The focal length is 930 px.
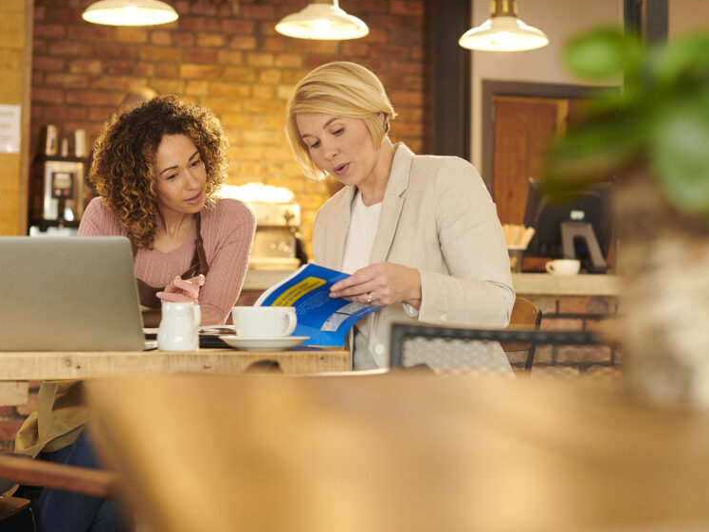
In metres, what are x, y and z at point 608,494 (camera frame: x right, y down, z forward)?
(0.10, 0.09, 0.36)

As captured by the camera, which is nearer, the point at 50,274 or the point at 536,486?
the point at 536,486

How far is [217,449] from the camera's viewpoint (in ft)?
1.48

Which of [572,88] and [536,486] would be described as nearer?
[536,486]

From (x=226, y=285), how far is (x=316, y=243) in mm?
258

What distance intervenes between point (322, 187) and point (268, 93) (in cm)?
73

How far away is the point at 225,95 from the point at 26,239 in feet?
16.5

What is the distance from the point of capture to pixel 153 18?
3.83m

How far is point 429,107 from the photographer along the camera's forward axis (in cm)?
639

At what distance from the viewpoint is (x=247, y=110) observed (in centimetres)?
625

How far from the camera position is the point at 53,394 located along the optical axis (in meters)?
1.84

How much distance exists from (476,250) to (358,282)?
1.27ft

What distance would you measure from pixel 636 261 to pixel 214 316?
1.71 meters

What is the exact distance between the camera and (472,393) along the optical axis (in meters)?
0.68

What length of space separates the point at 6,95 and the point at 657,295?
500cm

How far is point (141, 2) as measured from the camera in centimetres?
366

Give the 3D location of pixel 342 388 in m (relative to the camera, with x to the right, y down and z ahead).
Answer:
(-0.01, 0.09, 0.72)

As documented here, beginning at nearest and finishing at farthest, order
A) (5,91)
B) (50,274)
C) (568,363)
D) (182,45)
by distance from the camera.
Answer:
(50,274)
(568,363)
(5,91)
(182,45)

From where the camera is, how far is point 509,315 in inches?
79.4

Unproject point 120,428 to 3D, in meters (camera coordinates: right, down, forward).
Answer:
(-0.14, 0.09, 0.54)

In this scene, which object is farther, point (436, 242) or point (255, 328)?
point (436, 242)

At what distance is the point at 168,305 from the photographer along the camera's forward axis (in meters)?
1.50

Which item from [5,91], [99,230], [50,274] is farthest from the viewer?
[5,91]
